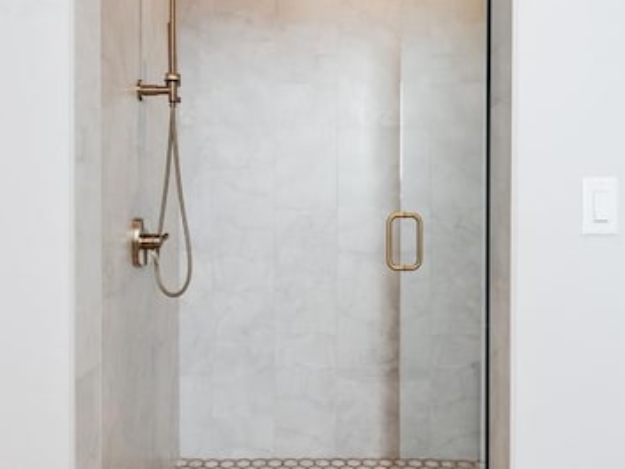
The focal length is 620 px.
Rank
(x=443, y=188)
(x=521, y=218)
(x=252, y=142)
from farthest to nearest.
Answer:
(x=252, y=142), (x=443, y=188), (x=521, y=218)

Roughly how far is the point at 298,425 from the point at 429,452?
0.99m

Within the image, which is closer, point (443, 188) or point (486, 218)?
point (486, 218)

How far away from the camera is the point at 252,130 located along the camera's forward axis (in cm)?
274

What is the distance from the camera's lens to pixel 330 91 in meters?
2.76

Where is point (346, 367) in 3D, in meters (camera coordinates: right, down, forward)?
(0.15, 0.60, 2.79)

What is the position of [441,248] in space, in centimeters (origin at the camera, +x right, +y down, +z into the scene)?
(37, 4, 180)

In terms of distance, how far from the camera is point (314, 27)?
2.74 meters

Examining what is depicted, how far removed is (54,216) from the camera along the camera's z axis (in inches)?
51.7

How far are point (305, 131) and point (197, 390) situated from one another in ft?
4.08

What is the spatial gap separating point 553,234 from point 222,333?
1798 millimetres

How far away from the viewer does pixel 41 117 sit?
4.31ft

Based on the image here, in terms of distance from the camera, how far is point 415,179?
2.09 metres

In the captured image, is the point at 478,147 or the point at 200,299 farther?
the point at 200,299

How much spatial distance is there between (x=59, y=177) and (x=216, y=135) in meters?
1.45

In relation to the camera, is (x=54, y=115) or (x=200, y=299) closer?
(x=54, y=115)

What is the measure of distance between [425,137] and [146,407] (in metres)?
1.31

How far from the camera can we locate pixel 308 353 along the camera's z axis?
279 centimetres

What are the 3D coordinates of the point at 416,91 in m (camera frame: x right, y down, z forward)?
(0.35, -0.48, 2.08)

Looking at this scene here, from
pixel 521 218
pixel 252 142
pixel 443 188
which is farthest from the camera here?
pixel 252 142

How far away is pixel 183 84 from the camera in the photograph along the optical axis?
270 centimetres

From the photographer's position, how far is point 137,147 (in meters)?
2.02

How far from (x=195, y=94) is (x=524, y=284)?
188cm
